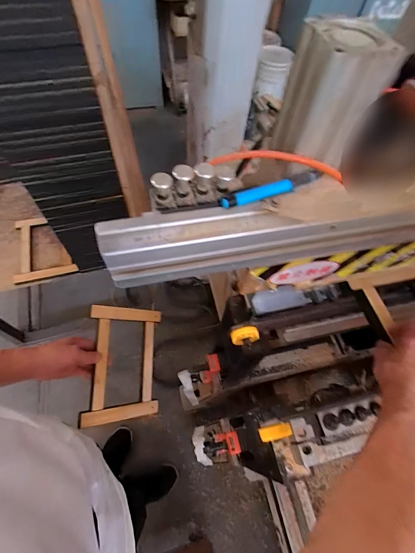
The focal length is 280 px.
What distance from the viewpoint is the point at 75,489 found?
0.333 meters

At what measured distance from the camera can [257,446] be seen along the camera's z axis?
0.798 metres

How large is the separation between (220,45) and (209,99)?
0.116 meters

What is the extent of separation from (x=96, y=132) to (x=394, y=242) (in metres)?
0.538

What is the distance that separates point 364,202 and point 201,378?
2.830 feet

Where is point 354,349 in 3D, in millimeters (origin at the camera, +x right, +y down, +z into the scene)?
(481, 239, 930)

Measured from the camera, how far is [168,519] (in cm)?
116.8

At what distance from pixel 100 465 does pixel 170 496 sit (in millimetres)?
989

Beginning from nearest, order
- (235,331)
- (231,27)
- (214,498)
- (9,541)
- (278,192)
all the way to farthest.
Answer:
(9,541) < (278,192) < (235,331) < (231,27) < (214,498)

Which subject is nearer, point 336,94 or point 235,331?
point 336,94

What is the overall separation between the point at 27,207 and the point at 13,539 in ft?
3.651

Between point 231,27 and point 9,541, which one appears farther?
point 231,27

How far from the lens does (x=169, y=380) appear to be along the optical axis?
1430 millimetres

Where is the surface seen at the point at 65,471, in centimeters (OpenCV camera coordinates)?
(-16.7, 22.9, 33.4)

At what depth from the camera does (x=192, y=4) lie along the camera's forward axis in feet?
2.192

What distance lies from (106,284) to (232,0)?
4.496 feet

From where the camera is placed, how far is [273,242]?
32.4 centimetres

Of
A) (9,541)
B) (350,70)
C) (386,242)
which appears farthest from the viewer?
(386,242)

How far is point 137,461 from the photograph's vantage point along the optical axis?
129.1 cm

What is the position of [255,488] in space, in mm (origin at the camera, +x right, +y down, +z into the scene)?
(208, 927, 1242)

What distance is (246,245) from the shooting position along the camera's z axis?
316 millimetres

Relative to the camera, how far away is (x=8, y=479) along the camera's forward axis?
0.769 feet
